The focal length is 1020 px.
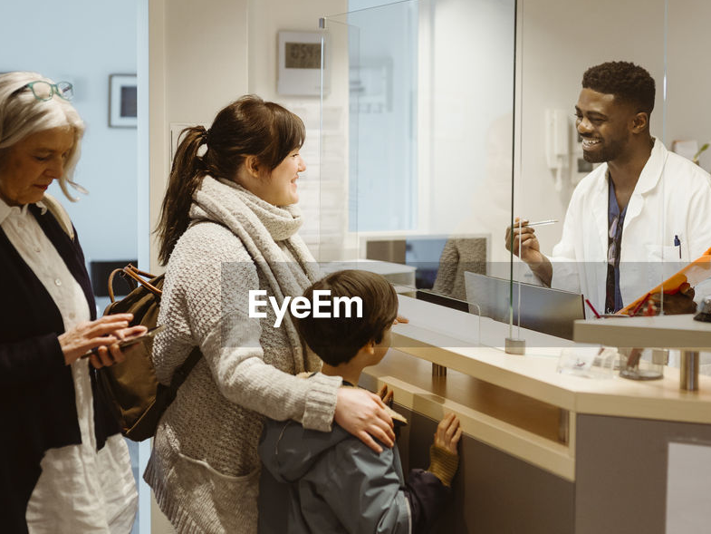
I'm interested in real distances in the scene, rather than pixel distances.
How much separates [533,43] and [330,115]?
0.90 metres

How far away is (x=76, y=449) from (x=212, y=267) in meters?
0.43

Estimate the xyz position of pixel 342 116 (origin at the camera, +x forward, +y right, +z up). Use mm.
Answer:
(2565, -31, 373)

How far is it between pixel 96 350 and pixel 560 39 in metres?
1.00

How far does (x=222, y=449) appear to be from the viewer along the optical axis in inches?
72.8

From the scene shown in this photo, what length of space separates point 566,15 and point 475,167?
348 mm

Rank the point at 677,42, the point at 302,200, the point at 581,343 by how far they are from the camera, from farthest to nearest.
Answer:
the point at 677,42 → the point at 302,200 → the point at 581,343

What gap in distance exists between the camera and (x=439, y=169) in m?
2.16

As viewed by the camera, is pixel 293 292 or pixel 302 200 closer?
pixel 293 292

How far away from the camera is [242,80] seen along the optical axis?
3005 millimetres

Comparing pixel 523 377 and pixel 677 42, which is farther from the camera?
pixel 677 42

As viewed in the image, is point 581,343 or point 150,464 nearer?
point 581,343

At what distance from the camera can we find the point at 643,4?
184 centimetres

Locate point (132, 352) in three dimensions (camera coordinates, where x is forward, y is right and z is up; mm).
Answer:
(1924, -415, -159)

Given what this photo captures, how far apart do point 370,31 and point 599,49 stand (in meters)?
0.69

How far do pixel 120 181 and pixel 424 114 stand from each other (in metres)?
4.73

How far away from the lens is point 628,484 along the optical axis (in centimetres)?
150

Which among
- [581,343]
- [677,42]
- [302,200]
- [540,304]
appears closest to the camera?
[581,343]

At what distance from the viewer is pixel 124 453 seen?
2046mm

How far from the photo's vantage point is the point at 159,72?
9.51ft

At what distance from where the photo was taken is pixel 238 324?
174 centimetres

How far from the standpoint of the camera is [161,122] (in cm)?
291

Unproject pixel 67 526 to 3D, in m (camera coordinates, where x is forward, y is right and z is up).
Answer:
(1.85, -0.52, -0.47)
